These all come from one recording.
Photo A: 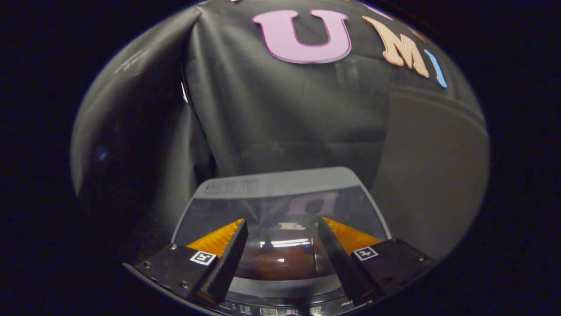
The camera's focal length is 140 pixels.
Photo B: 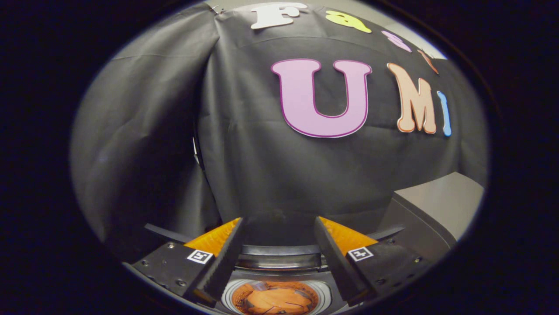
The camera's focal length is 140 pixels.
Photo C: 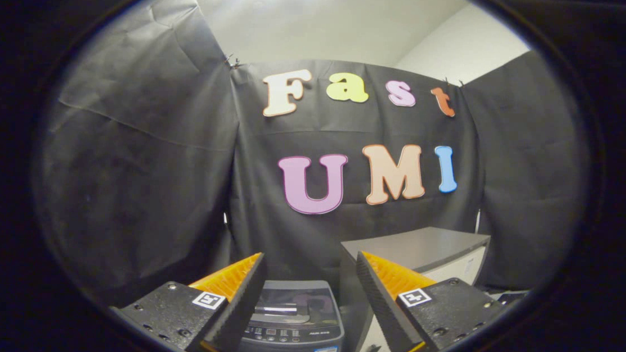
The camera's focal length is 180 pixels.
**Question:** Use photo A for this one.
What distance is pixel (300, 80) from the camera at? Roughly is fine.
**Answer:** 10 in

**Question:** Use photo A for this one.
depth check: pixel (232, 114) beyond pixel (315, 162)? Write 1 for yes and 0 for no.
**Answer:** 0

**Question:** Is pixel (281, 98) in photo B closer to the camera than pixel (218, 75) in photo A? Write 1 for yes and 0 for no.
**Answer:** 0

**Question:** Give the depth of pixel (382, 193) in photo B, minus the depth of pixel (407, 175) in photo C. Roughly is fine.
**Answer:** -11 in

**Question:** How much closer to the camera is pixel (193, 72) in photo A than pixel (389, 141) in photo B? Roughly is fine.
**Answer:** 4 in

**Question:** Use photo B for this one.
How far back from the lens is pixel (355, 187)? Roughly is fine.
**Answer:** 14 in

